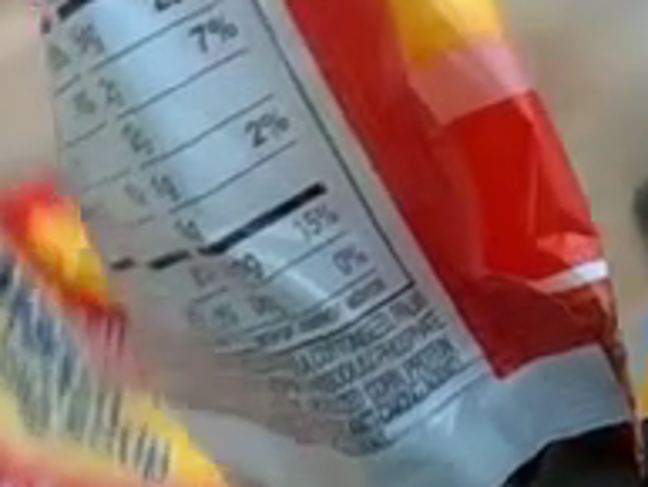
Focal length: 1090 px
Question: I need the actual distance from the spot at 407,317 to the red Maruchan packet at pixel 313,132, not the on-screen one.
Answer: 1.9 cm

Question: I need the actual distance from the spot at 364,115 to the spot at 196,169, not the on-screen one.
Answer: 1.6 cm

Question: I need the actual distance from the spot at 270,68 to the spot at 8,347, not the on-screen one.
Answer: 19.9 cm

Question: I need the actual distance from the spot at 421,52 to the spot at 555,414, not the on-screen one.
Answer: 3.5 cm

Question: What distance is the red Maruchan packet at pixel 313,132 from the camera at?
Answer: 9.8 cm

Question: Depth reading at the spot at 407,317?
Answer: 10.0 cm

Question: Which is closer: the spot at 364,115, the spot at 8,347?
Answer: the spot at 364,115

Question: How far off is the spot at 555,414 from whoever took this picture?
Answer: 9.8 cm

